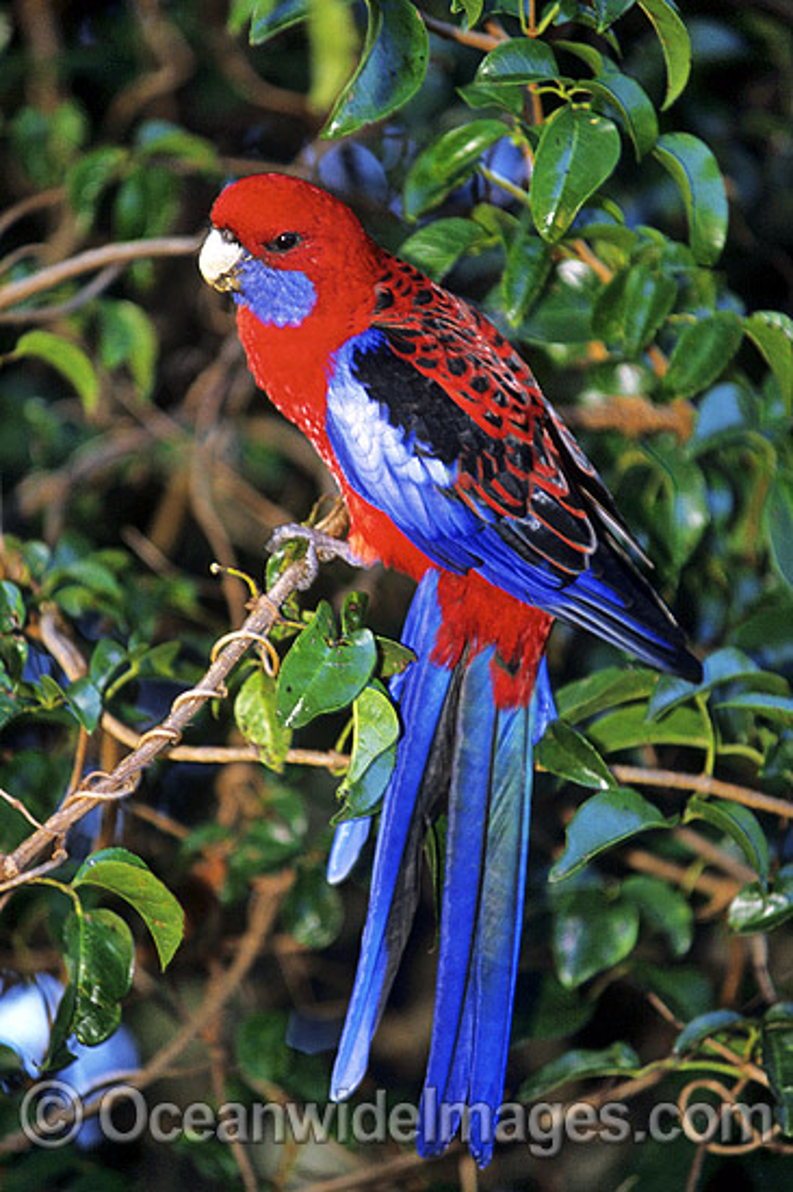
From this vantage point, how far off is the parrot?
Answer:
Roughly 60.2 centimetres
Is the surface at <284, 443> nearer to the point the photo was taken from than the surface at <343, 651>? Reply YES or NO.
Answer:
NO
Report the depth value at the surface at <326, 241>.
Answer:
Roughly 60.0 centimetres
Please determine how far apart the surface at <679, 995> and the surface at <284, 443> are.
Answer:
Roughly 34.8 centimetres
